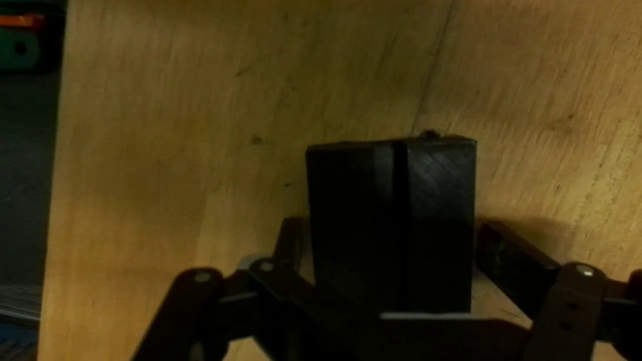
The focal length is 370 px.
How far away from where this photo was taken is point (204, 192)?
15.8 cm

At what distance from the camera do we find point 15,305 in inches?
42.88

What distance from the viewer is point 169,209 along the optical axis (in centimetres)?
16.0

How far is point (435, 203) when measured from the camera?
0.455 ft

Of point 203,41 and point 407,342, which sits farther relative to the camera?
point 203,41

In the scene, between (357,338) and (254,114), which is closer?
(357,338)

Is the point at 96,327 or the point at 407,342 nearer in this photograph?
the point at 407,342

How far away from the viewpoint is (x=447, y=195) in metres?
0.138

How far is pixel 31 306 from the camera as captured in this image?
3.565 ft

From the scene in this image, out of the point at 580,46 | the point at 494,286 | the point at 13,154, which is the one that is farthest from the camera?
the point at 13,154

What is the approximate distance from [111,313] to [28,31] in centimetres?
16.4

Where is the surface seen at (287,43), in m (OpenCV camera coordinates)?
(-0.014, -0.054, 0.142)

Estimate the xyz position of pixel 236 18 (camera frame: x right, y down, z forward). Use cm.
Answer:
(-3.3, -6.3, 14.1)

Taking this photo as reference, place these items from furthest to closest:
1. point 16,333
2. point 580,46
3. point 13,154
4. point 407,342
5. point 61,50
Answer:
point 16,333 > point 13,154 > point 61,50 > point 580,46 > point 407,342

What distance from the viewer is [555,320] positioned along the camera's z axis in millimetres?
86

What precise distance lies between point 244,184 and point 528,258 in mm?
111

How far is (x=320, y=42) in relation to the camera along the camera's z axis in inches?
5.59

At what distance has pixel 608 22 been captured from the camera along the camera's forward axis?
5.40 inches

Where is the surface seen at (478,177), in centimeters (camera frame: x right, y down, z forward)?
(6.5, -0.2, 15.3)

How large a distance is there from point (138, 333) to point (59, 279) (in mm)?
44

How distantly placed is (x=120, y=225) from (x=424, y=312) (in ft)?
0.442

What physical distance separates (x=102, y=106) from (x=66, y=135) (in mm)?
21

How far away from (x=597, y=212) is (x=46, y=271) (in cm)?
24.4
